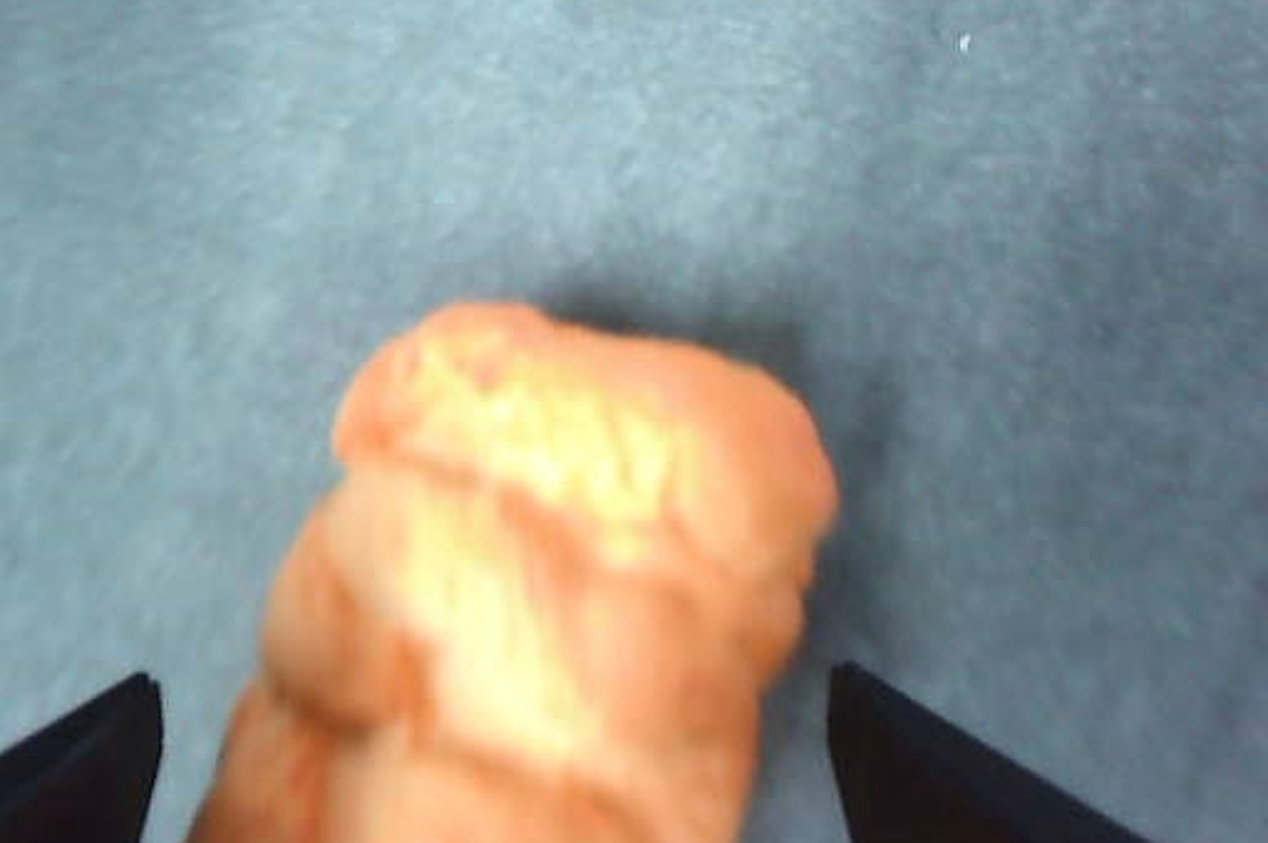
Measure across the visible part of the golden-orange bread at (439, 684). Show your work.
Physical size ≈ 5.5 cm
Edge pixels: (263, 629), (750, 782)
Apparent size = √((750 − 263)² + (782 − 629)²) = 510 px
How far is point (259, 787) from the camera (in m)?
0.114
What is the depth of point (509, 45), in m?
0.162
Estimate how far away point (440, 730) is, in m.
0.109
